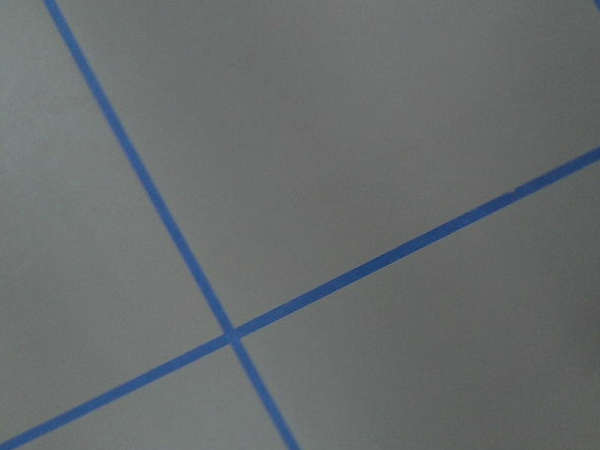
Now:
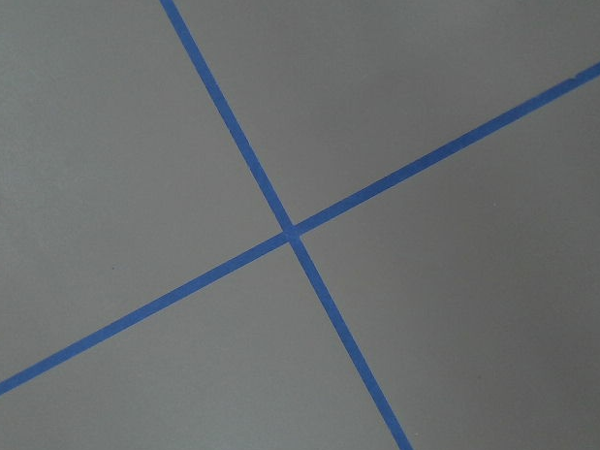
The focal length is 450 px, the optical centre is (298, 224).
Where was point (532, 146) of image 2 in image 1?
[469, 258]
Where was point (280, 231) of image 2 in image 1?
[221, 333]
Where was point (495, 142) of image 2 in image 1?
[433, 253]
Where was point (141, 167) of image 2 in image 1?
[91, 268]
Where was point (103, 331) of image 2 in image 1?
[55, 421]
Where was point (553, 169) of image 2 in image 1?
[491, 281]
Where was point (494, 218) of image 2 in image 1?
[431, 328]
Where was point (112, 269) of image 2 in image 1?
[64, 363]
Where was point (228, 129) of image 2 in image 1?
[173, 234]
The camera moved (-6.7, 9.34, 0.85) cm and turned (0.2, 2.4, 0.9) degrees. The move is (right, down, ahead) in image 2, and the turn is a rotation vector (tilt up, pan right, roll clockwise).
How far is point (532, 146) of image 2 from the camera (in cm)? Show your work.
Same point in image 1: (469, 258)
Lens distortion: small
Corrected for the turn = (469, 258) rotated by (-0.2, -2.4, -0.9) degrees = (448, 257)
Disparity in y = 257 - 146 = 111 px
Pixels from centre = 257 - 224 = 33 px
Depth = (focal length * move down - pixels from centre * move ahead) / disparity = (450 * 9.34 - 33 * 0.85) / 111 = (4203 - 28.05) / 111 = 4174.95 / 111 = 37.6 cm
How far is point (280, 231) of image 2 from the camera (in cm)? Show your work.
Same point in image 1: (221, 333)
Lens distortion: small
Corrected for the turn = (221, 333) rotated by (-0.2, -2.4, -0.9) degrees = (203, 337)
Disparity in y = 337 - 231 = 106 px
Pixels from centre = 337 - 224 = 113 px
Depth = (focal length * move down - pixels from centre * move ahead) / disparity = (450 * 9.34 - 113 * 0.85) / 106 = (4203 - 96.05) / 106 = 4106.95 / 106 = 38.7 cm
